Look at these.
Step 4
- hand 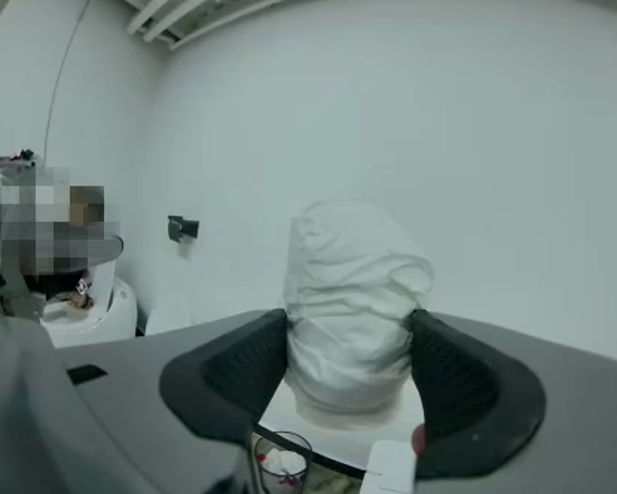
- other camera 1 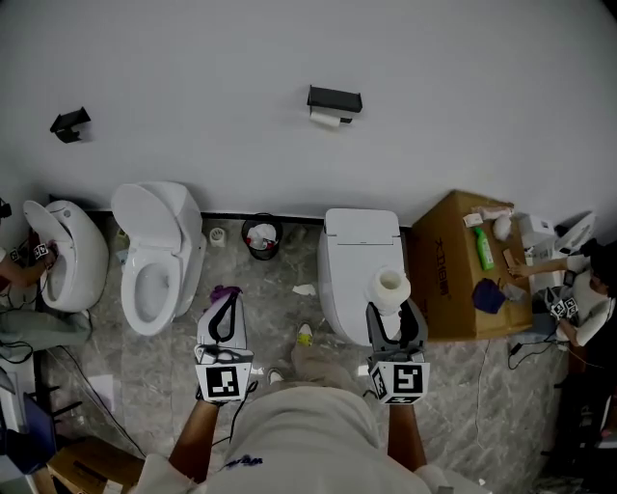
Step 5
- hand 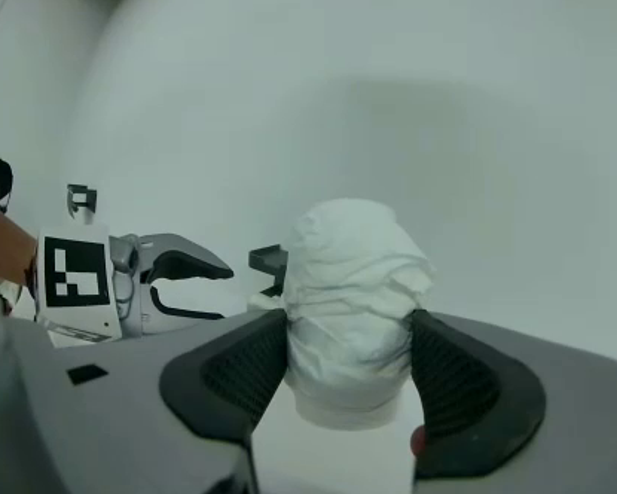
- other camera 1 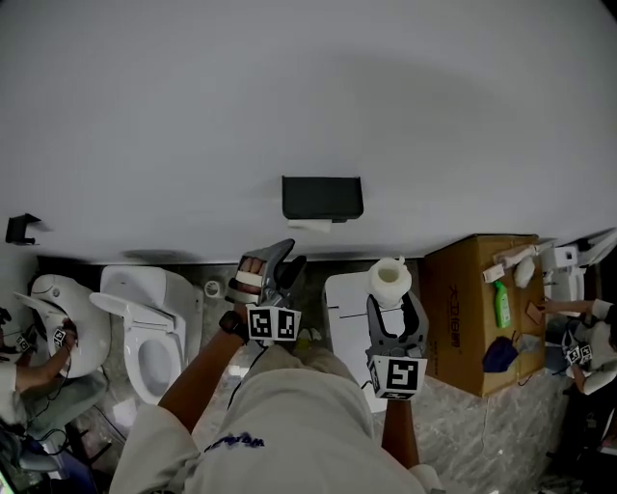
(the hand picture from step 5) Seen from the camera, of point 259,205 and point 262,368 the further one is point 259,205.
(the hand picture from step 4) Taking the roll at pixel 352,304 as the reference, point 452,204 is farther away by 52 cm.
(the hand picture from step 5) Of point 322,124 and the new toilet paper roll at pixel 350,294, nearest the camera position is the new toilet paper roll at pixel 350,294.
